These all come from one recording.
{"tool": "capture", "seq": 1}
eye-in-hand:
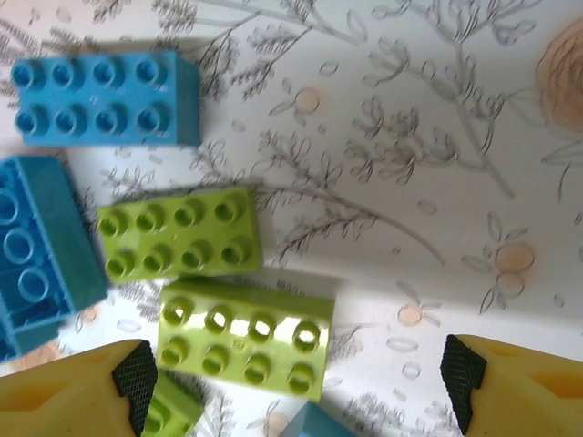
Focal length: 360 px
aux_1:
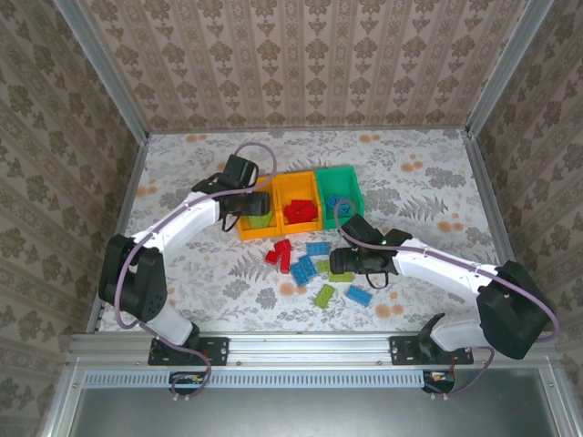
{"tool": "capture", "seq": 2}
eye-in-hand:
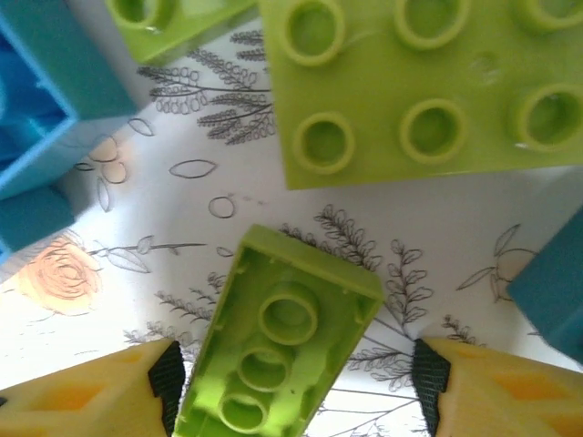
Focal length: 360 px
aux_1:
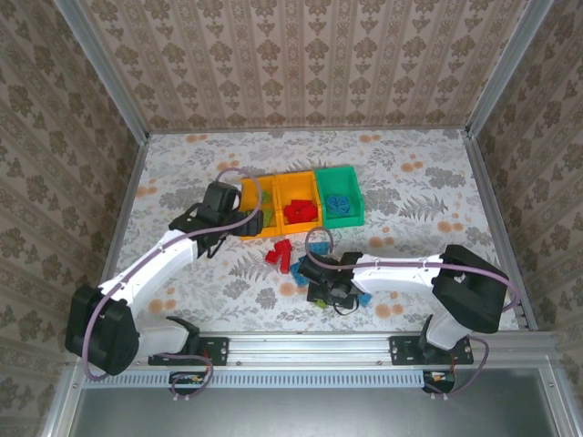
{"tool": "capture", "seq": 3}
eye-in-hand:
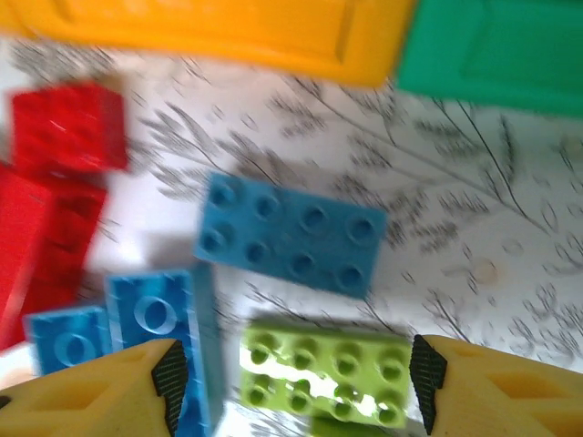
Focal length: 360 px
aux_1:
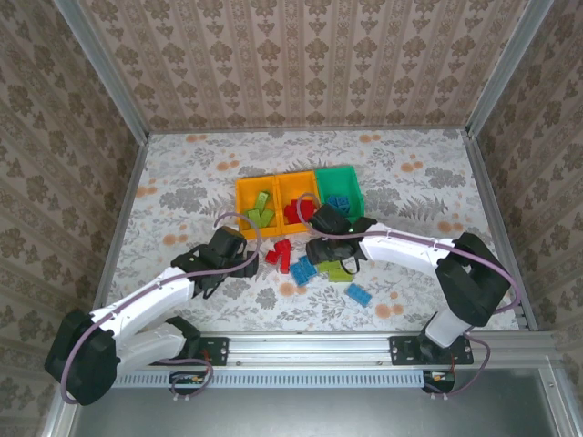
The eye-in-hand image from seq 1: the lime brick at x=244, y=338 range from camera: 128 millimetres
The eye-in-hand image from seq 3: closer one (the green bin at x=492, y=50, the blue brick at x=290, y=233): The green bin
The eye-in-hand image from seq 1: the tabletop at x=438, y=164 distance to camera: 127 millimetres
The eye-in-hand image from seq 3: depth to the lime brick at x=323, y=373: 131 millimetres
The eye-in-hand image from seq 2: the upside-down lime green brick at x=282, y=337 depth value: 80 millimetres
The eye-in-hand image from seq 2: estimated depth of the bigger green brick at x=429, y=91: 53 millimetres
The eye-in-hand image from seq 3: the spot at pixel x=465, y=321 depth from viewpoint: 135 millimetres
